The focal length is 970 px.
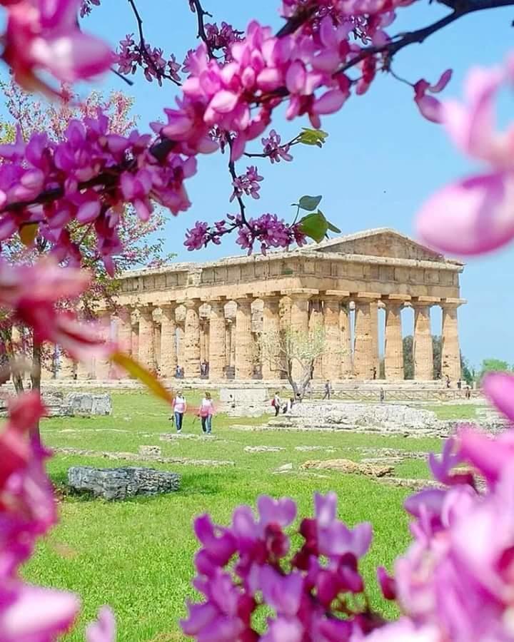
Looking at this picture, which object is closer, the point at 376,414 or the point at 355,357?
the point at 376,414

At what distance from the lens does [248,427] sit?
29250 millimetres

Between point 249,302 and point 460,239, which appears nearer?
point 460,239

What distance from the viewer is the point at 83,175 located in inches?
52.9

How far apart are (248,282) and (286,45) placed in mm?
56514

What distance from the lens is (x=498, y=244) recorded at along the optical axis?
562 mm

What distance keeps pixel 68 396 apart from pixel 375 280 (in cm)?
2599

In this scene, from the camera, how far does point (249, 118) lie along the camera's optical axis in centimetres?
126

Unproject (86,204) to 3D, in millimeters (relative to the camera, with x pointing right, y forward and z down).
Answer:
(-241, 1362, -165)

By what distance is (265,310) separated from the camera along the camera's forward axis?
188ft

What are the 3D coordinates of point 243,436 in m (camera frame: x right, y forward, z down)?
(-0.37, 25.45, 3.06)

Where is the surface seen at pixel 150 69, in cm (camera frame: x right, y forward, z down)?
(-37, 331, -86)

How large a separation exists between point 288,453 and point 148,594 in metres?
12.5

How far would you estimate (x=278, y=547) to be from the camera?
1027 millimetres

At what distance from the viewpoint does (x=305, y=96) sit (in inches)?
48.3

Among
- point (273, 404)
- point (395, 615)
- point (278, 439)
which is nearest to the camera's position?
point (395, 615)

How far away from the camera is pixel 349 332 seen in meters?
59.1

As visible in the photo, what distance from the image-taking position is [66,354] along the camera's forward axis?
0.78 m

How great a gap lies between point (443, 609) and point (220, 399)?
41.6 meters

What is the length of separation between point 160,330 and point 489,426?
53.8 metres

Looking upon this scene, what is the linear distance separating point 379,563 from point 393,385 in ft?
146

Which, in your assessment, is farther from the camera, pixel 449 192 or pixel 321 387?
pixel 321 387

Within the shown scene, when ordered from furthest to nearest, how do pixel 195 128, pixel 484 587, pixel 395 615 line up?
pixel 395 615 → pixel 195 128 → pixel 484 587
